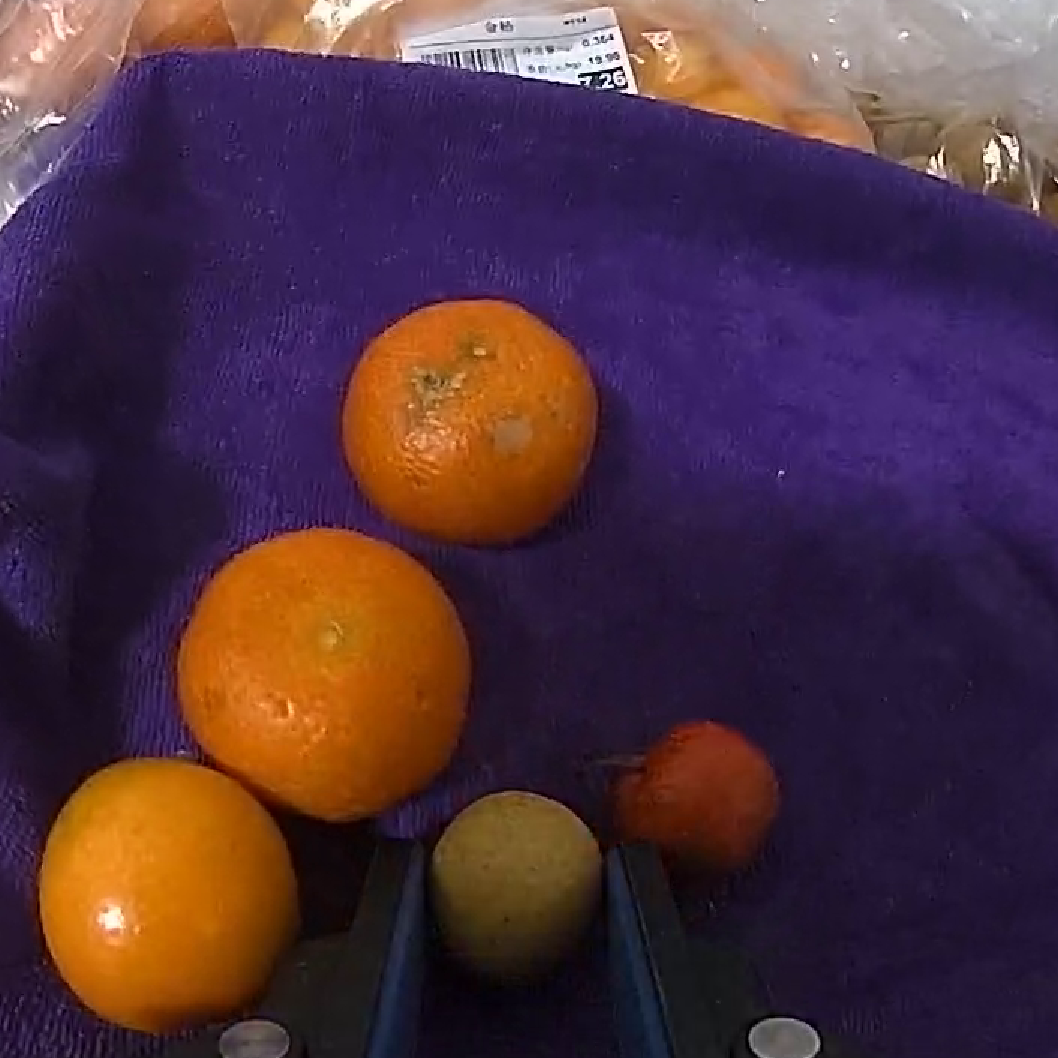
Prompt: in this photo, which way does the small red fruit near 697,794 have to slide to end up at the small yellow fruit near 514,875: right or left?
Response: Left

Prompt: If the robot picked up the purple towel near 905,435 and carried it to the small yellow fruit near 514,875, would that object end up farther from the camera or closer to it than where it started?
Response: Closer

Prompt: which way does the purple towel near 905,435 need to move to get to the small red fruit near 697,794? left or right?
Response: Left

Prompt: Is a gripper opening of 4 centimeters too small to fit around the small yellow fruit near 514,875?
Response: No

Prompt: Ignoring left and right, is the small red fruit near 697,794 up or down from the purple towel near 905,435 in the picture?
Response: Down

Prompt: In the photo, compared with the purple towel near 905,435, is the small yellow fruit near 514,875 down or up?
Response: Down

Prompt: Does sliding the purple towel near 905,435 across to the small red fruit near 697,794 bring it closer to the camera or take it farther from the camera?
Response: Closer

